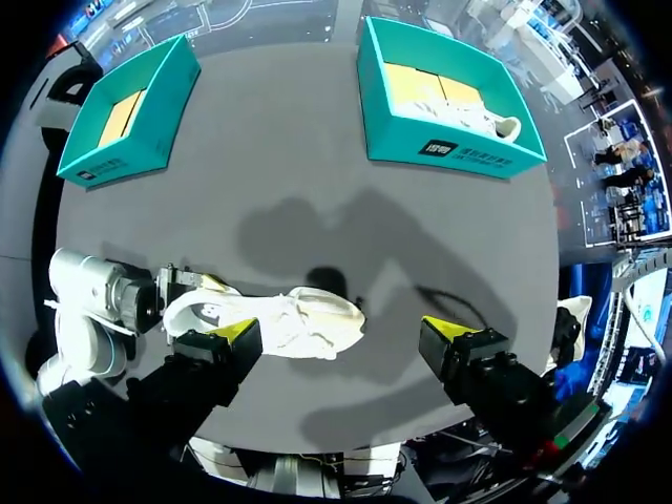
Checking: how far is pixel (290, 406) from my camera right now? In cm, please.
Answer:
32.1 centimeters
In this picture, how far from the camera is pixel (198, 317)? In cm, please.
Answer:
28.8 centimeters
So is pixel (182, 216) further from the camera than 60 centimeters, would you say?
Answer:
no
